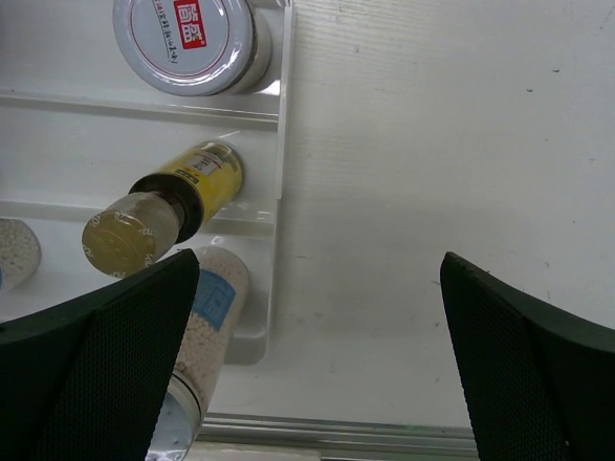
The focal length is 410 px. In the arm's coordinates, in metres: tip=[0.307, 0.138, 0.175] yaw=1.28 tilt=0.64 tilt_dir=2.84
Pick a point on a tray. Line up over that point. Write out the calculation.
Tray: at (85, 128)
Spot straight below the gripper: (325, 183)
Offset right in the picture ~ -0.171 m
Offset up in the picture ~ 0.040 m
Picture right, in the arm's axes = (cos(yaw), sin(yaw)) = (cos(1.28), sin(1.28)) = (0.287, 0.958)
Picture up, in the arm's axes = (-sin(yaw), cos(yaw)) = (-0.958, 0.287)
Move = offset right * picture right + offset up * picture up = -0.171 * (0.287, 0.958) + 0.040 * (-0.958, 0.287) = (-0.087, -0.152) m
Target = tip + move = (0.307, 0.138) + (-0.087, -0.152) = (0.220, -0.014) m
Distance to move = sqrt((-0.087)**2 + (-0.152)**2) = 0.175 m
Lined up already (within 0.02 m)? 0.175 >= 0.02, so no
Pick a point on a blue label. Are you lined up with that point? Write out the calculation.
Blue label: at (215, 295)
Spot straight below the gripper: (325, 183)
Offset right in the picture ~ -0.068 m
Offset up in the picture ~ -0.060 m
Picture right, in the arm's axes = (cos(yaw), sin(yaw)) = (cos(1.28), sin(1.28)) = (0.287, 0.958)
Picture up, in the arm's axes = (-sin(yaw), cos(yaw)) = (-0.958, 0.287)
Move = offset right * picture right + offset up * picture up = -0.068 * (0.287, 0.958) + (-0.060) * (-0.958, 0.287) = (0.038, -0.082) m
Target = tip + move = (0.307, 0.138) + (0.038, -0.082) = (0.345, 0.056) m
Distance to move = sqrt(0.038**2 + (-0.082)**2) = 0.090 m
Lined up (within 0.02 m)? 0.090 >= 0.02, so no
